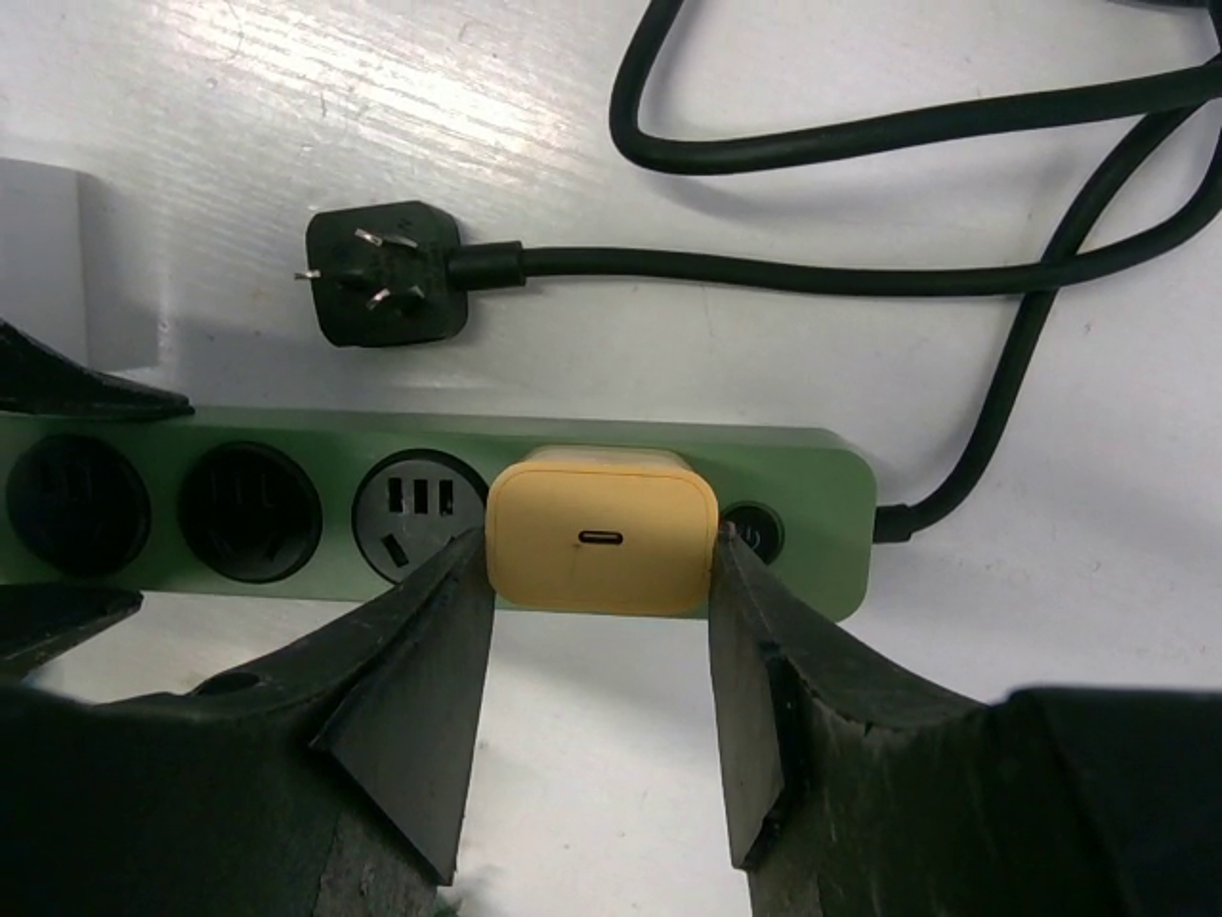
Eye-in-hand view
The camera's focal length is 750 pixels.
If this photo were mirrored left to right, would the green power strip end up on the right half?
no
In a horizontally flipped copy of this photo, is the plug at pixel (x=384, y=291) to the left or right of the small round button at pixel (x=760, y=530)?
right
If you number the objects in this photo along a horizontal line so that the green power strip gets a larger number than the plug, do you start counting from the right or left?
left
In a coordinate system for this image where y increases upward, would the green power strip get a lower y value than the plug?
yes
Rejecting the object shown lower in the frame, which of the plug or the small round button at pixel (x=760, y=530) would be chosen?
the plug
